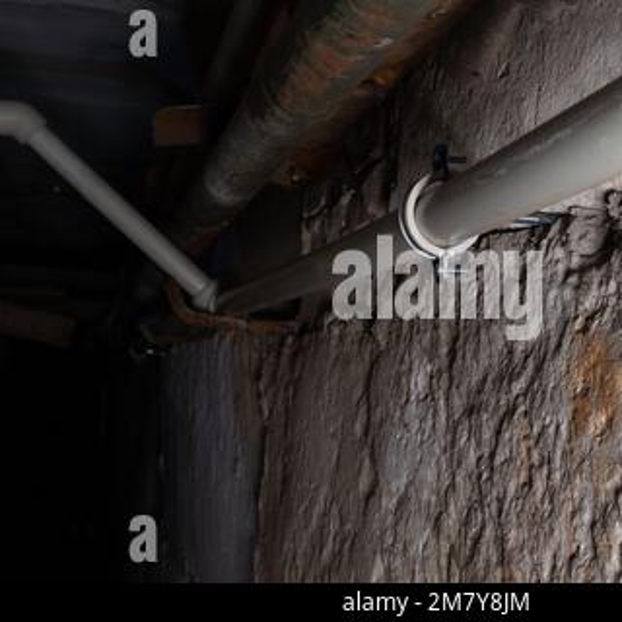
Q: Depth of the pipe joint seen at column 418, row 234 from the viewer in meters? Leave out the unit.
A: 2.15
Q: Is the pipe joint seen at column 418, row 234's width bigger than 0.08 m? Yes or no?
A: Yes
